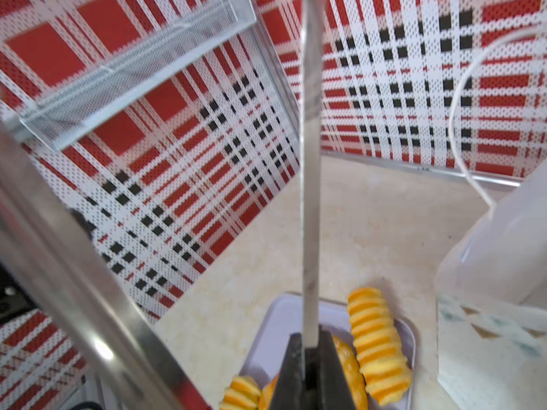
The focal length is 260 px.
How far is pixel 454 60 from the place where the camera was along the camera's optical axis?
40.5 cm

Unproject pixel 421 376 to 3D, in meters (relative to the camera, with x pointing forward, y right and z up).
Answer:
(0.316, 0.199, -0.217)

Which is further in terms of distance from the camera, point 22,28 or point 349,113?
point 349,113

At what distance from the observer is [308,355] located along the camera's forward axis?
0.073m

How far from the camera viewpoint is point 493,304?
0.415 ft

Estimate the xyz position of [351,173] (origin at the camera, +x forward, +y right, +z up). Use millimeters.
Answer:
(663, 211, 78)

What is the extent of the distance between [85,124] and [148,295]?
0.398 m

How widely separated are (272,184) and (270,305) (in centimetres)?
41.1

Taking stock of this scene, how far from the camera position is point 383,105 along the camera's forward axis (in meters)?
0.570

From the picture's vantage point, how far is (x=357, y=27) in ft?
1.606

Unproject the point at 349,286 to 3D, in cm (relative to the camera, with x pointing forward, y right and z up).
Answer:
(45.3, 14.1, -14.2)

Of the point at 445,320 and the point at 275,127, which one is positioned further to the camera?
the point at 275,127

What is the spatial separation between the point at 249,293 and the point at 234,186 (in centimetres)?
30.7

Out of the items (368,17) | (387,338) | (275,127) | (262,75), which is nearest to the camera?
(387,338)

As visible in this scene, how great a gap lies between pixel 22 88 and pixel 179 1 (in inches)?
12.66

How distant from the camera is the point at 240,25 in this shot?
0.567m

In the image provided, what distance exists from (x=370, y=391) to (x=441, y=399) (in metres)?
0.088

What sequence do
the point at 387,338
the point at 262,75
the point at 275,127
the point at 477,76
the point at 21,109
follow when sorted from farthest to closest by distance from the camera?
the point at 275,127, the point at 262,75, the point at 21,109, the point at 477,76, the point at 387,338

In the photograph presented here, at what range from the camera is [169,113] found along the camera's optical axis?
2.021 ft

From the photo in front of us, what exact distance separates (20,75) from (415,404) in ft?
2.475

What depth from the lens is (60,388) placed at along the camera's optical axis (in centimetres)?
62.6

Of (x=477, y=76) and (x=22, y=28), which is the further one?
(x=22, y=28)

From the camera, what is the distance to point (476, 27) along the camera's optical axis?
35.4 cm
